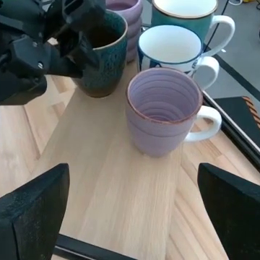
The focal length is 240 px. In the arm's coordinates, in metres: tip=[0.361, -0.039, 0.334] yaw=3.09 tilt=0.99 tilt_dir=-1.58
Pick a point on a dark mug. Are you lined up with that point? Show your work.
Dark mug: pixel (101, 61)
Spot straight below the gripper: (134, 248)
Error right in the image ≈ -0.035 m
Error up in the image ≈ 0.212 m
Image right, in the arm's axes = (cos(yaw), sin(yaw)) = (cos(3.09), sin(3.09)) = (-0.999, 0.052)
Image up, in the arm's axes = (-sin(yaw), cos(yaw)) = (-0.052, -0.999)
Move = error right × image right + error up × image up = -0.035 × (-0.999, 0.052) + 0.212 × (-0.052, -0.999) = (0.024, -0.214) m
Goal = tip + move = (0.361, -0.039) + (0.024, -0.214) = (0.385, -0.253) m
Length of the move = √(0.024² + (-0.214)²) = 0.215 m
Lined up (within 0.02 m)? 0.215 ≥ 0.02, so no
